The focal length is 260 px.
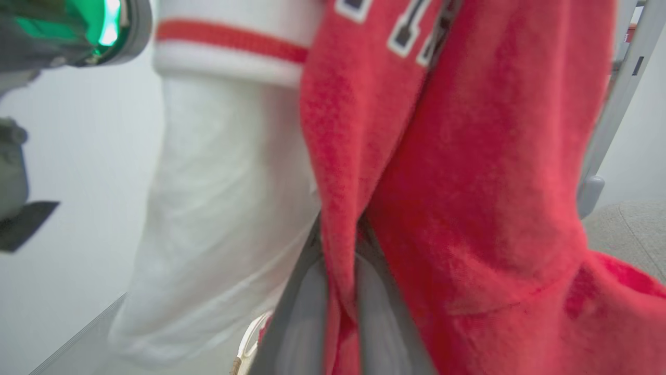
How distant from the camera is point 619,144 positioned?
19.98 inches
